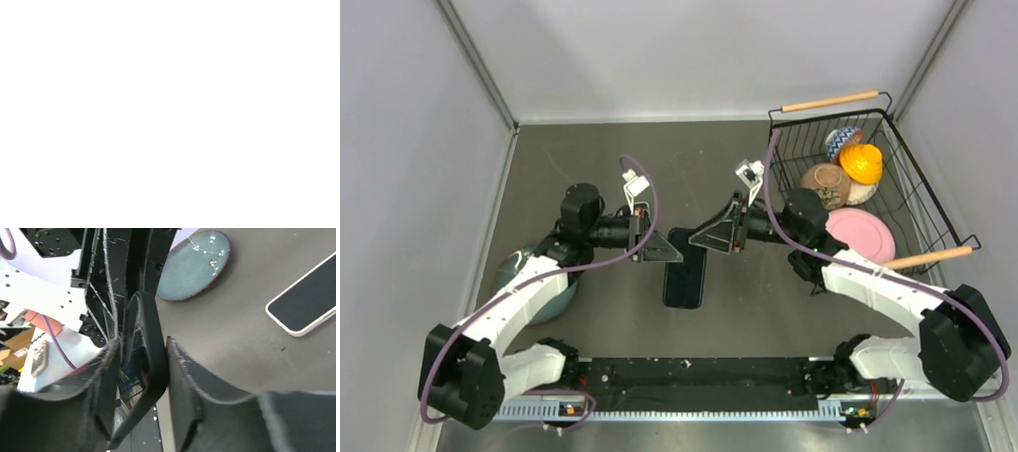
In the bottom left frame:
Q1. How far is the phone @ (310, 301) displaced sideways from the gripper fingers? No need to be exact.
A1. right: 0.24 m

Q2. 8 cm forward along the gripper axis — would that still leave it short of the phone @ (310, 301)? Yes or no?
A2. yes

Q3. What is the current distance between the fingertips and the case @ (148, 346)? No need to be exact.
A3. 0.01 m

